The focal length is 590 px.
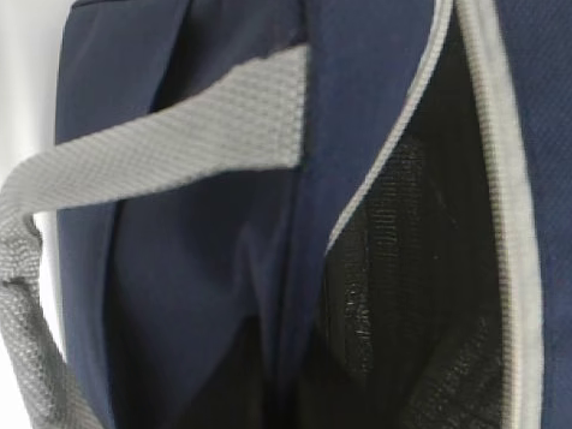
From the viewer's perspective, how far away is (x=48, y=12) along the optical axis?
29.7 cm

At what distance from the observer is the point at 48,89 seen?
11.80 inches

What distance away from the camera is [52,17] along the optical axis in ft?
0.978

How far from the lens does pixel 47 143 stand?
0.989 ft

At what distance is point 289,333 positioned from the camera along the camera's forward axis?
0.095 metres

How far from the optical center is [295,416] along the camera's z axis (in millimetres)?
91

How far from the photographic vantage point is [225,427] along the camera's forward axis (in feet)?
0.251

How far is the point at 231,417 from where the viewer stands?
79 millimetres

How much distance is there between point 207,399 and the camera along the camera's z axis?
0.275ft
